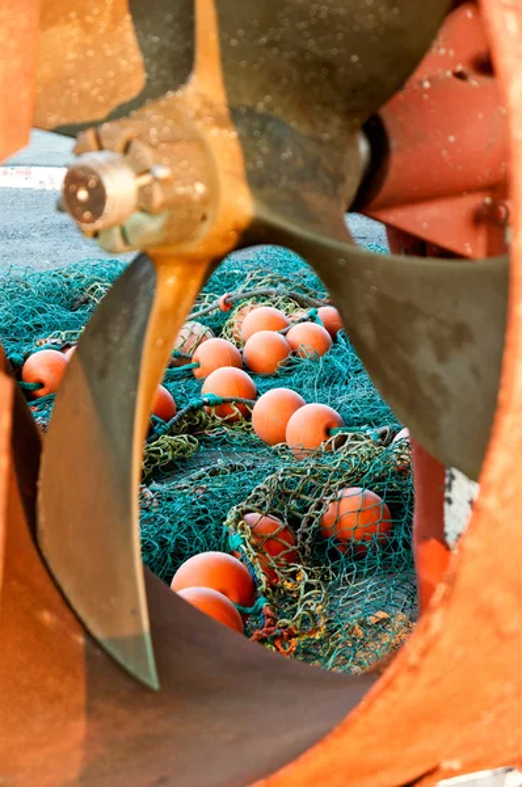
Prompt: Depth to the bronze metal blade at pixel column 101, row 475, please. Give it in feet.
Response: 9.6 ft.

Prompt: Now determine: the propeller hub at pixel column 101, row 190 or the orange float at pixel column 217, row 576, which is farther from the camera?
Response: The orange float.

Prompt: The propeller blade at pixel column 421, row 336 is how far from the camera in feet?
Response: 8.6 ft.

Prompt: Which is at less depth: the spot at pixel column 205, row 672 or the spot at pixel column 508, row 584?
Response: The spot at pixel column 508, row 584.

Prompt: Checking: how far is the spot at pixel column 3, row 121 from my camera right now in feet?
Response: 8.3 ft.

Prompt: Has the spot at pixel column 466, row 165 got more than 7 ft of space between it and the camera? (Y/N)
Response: Y.

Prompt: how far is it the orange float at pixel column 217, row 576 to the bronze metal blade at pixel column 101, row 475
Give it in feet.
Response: 3.8 ft.

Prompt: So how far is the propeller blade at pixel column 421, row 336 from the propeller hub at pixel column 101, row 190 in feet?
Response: 1.8 ft.

